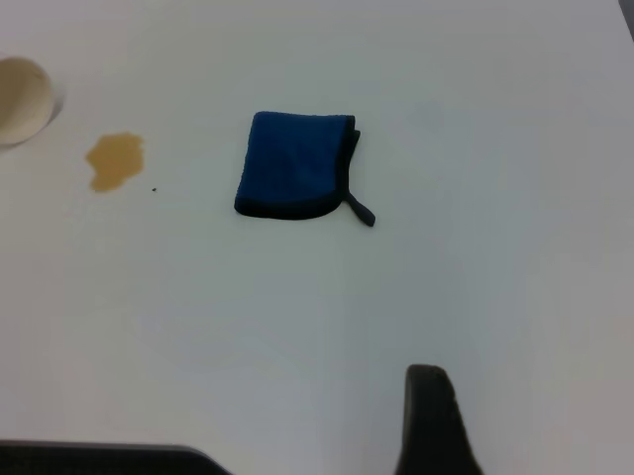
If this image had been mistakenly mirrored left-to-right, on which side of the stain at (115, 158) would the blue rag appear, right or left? left
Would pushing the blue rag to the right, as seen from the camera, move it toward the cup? no
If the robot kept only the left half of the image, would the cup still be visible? yes
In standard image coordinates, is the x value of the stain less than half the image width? yes
